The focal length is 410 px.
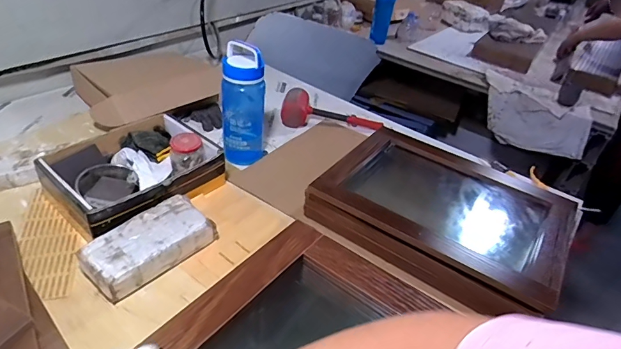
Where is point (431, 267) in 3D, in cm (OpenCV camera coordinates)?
(22.6, 17.4, 76.4)

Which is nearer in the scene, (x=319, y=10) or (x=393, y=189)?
(x=393, y=189)

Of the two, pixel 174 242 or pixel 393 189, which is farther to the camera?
pixel 393 189

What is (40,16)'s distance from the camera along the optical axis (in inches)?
44.94

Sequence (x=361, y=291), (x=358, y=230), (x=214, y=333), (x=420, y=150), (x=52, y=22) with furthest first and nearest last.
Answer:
(x=52, y=22) → (x=420, y=150) → (x=358, y=230) → (x=361, y=291) → (x=214, y=333)

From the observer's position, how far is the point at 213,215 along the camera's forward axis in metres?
0.835

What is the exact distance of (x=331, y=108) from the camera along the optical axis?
142.0 cm

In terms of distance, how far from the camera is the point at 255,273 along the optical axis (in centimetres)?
47.4

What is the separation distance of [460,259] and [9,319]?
708 millimetres

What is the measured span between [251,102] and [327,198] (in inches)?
12.45

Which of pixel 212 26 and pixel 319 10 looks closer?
pixel 212 26

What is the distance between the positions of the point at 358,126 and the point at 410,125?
90.2 centimetres

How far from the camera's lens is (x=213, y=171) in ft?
2.944

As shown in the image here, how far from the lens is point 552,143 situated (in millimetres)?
1612

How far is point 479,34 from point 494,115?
0.793 metres

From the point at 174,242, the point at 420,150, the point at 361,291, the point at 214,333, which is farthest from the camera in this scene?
the point at 420,150

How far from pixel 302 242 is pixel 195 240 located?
306 millimetres

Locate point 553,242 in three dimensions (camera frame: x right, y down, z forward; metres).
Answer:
(0.473, 0.132, 0.800)

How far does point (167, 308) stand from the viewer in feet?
2.203

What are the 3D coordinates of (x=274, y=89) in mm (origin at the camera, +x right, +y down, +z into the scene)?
(-132, -312, 1496)

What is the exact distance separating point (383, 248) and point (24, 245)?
67.3cm

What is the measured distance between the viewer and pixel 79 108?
1.206 m

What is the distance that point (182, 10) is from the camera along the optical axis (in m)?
1.508
